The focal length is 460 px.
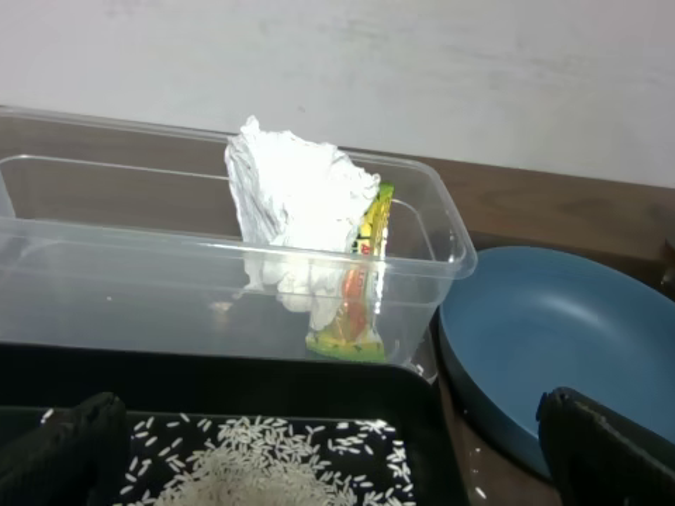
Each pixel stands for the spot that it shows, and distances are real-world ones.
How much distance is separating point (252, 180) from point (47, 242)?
13.5cm

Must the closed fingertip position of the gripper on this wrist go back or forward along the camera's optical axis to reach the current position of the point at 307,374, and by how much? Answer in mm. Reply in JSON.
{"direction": "forward", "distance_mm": 166}

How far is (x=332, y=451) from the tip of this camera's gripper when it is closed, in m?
0.178

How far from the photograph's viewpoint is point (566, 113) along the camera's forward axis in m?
0.597

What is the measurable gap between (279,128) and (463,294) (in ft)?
1.174

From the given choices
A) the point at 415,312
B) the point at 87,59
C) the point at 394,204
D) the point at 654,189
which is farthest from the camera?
the point at 654,189

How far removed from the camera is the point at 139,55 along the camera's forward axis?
0.527 m

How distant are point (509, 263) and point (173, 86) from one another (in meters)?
0.436

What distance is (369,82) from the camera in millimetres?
560

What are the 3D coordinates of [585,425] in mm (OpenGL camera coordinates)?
(42, -29, -76)

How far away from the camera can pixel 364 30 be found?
52.7cm

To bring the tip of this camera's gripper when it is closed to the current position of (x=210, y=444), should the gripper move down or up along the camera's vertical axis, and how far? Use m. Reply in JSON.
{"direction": "down", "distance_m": 0.071}

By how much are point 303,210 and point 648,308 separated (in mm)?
270

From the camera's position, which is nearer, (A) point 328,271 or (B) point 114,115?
(A) point 328,271

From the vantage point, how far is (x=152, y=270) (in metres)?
0.240

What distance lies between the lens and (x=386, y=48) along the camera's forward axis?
539mm

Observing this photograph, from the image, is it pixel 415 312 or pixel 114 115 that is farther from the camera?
pixel 114 115

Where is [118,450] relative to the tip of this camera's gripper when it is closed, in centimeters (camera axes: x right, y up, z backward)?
(-4.3, -0.7, 0.3)

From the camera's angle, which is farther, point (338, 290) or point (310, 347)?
point (310, 347)

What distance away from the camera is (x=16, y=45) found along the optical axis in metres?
0.512

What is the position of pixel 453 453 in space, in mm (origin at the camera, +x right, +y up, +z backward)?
(59, -102, -233)

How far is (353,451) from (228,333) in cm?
9.9

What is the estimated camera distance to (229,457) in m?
0.242

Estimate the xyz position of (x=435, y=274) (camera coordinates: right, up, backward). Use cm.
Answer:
(5.2, -1.2, -24.6)

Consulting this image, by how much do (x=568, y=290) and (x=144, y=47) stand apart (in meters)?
0.515

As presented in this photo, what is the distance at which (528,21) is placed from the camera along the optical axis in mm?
532

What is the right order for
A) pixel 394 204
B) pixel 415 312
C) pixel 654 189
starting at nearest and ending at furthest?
1. pixel 415 312
2. pixel 394 204
3. pixel 654 189
